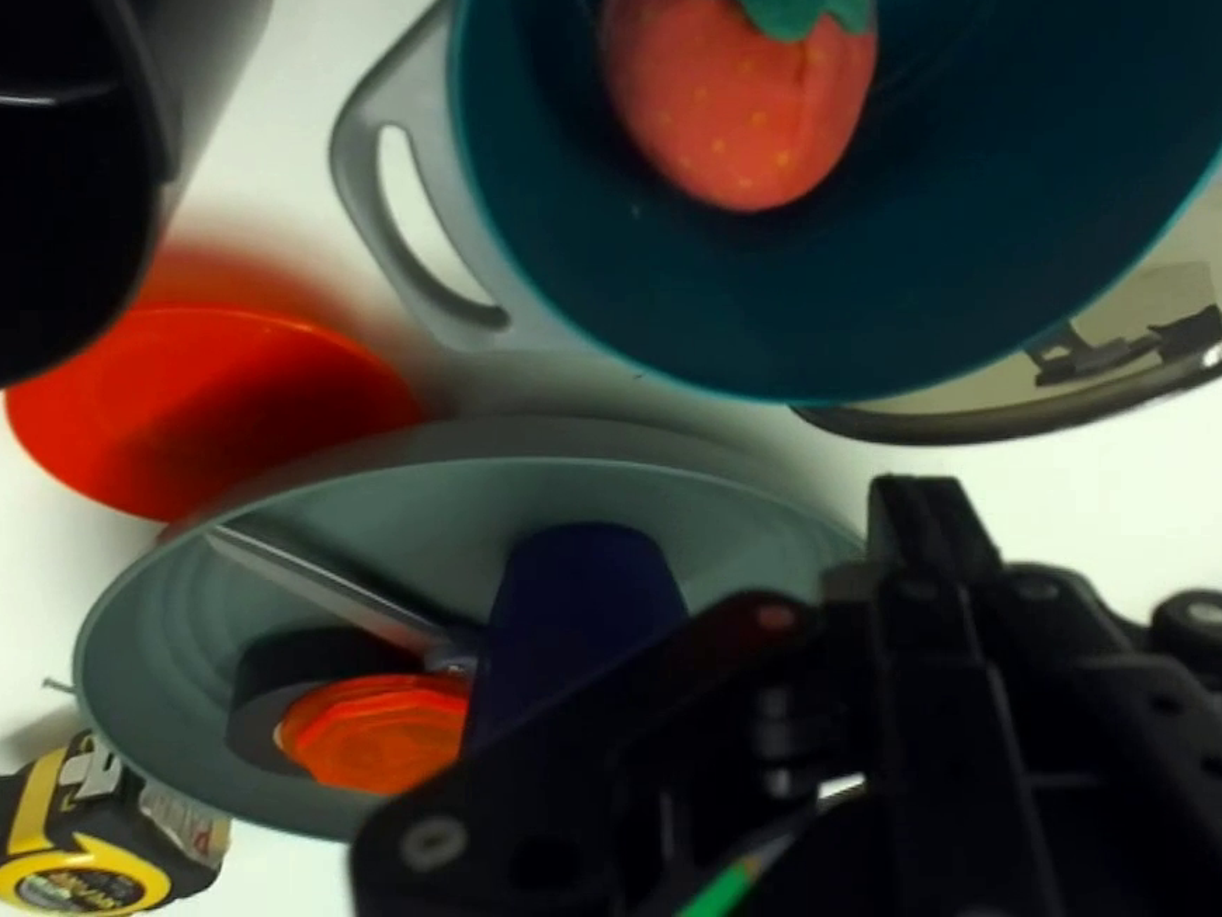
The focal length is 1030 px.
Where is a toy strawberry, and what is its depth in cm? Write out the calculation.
Location: (738, 37)
Edges: (603, 58), (875, 58)
Size in pixels = 875 − 603 = 272 px
Actual size ≈ 4.8 cm
Depth = focal length × actual size / size in pixels = 1030 × 4.8 / 272 = 18.2 cm
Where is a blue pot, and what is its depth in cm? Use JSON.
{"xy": [1093, 27], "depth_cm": 18.0}
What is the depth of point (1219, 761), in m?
0.089
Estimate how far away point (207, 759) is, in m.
0.345
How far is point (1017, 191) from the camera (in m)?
0.191
